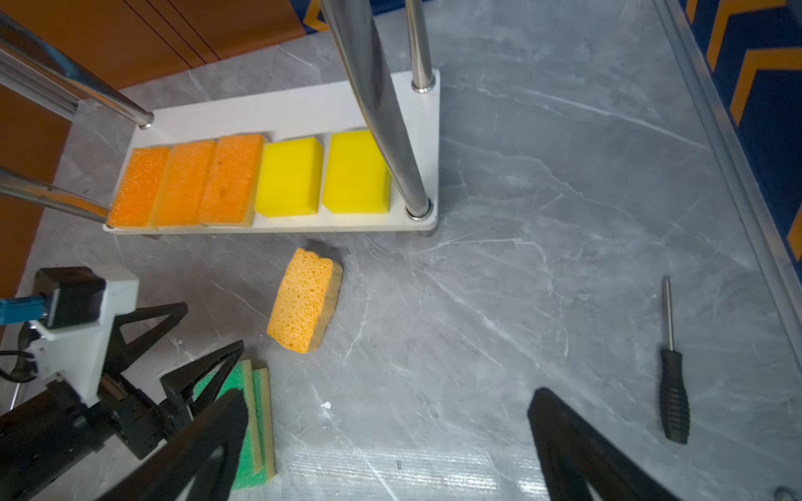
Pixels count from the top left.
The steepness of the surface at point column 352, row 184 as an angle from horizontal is 1°.
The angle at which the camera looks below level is 71°.
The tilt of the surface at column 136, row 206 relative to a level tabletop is 3°.
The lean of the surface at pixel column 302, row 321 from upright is 89°.
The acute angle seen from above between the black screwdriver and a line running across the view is 82°.
